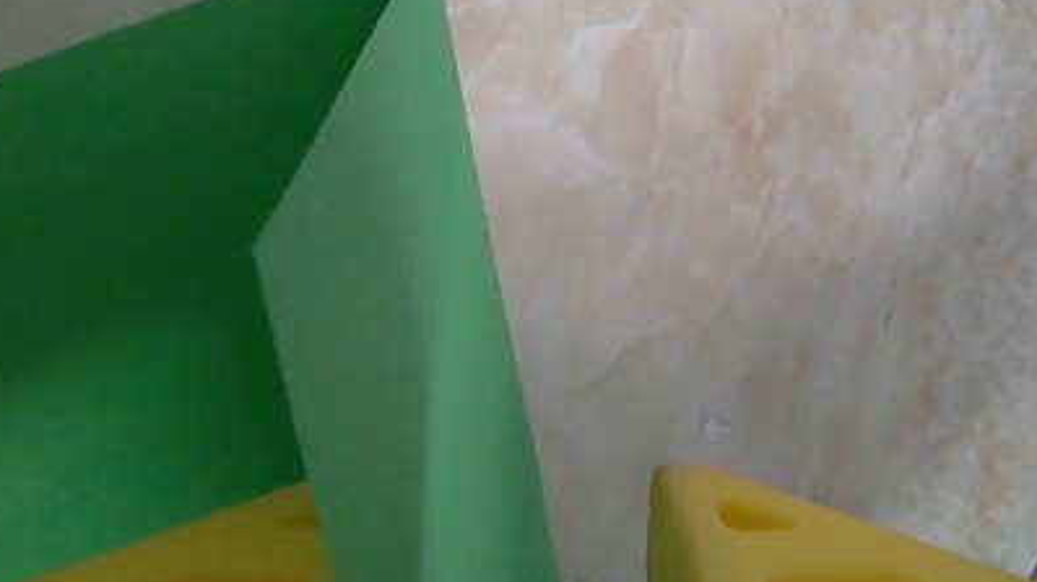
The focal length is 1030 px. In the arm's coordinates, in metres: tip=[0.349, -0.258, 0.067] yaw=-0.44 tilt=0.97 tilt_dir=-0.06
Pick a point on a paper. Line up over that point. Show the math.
Paper: pixel (24, 315)
Where the gripper would land: (198, 388)
Error right in the image ~ -0.020 m
Error up in the image ~ 0.014 m
Image right, in the arm's axes = (cos(yaw), sin(yaw)) = (cos(-0.44), sin(-0.44)) = (0.905, -0.426)
Image up, in the arm's axes = (-sin(yaw), cos(yaw)) = (0.426, 0.905)
Move = error right * image right + error up * image up = -0.020 * (0.905, -0.426) + 0.014 * (0.426, 0.905) = (-0.012, 0.021) m
Target = tip + move = (0.349, -0.258) + (-0.012, 0.021) = (0.337, -0.237) m
Distance to move = sqrt((-0.012)**2 + 0.021**2) = 0.024 m
Lined up before moving (within 0.02 m)? 0.024 >= 0.02, so no
